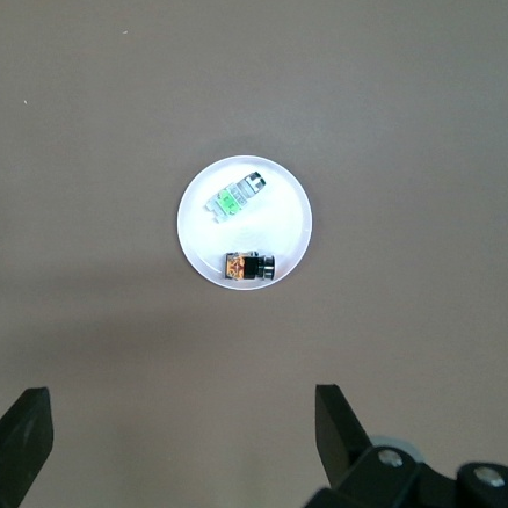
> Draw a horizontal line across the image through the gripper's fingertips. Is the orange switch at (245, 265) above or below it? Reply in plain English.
In the image, the orange switch at (245, 265) is above the gripper's fingertips.
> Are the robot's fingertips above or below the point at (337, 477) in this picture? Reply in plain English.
In the picture, the robot's fingertips are above the point at (337, 477).
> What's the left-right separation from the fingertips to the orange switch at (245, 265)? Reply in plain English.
It comes to 5.9 centimeters right.
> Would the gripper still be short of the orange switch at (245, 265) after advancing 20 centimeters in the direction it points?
Yes
